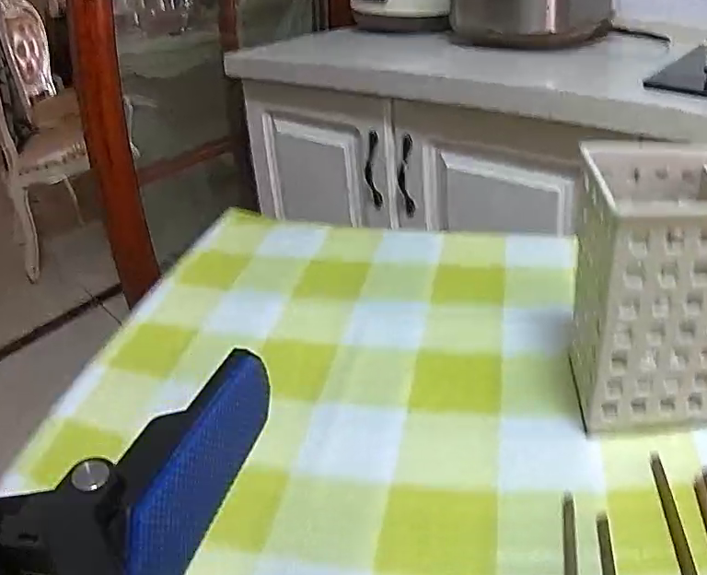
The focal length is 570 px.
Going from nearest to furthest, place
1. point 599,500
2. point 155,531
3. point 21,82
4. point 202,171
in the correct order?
point 155,531
point 599,500
point 202,171
point 21,82

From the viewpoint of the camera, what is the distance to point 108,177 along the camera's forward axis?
1053mm

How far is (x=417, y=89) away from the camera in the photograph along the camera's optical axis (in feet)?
2.487

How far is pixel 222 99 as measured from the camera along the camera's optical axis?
1.262 m

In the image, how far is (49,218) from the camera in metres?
2.529

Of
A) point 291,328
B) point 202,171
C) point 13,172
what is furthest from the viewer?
point 13,172

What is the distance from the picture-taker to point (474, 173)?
2.581 feet

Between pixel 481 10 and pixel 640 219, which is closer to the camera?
pixel 640 219

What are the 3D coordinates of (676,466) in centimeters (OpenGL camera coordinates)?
(16.9, -10.6, -26.7)

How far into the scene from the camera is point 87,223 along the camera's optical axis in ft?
8.052

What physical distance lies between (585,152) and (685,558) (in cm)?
22.1

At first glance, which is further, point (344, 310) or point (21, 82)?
point (21, 82)

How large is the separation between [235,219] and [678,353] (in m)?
0.459

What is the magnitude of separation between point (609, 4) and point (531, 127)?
1.355 feet

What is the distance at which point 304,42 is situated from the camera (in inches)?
42.48

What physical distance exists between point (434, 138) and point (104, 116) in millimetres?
649

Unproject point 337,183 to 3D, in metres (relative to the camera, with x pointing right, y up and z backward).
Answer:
(-0.030, 0.181, -0.998)

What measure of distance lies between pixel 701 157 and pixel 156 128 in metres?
1.104

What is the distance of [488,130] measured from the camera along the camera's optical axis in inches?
28.89

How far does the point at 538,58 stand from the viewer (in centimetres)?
78.9

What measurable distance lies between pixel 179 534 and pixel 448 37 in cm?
108.0

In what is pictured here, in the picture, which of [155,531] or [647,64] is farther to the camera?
[647,64]

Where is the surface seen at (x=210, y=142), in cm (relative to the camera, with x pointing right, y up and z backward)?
(-34.5, 32.1, -127.5)
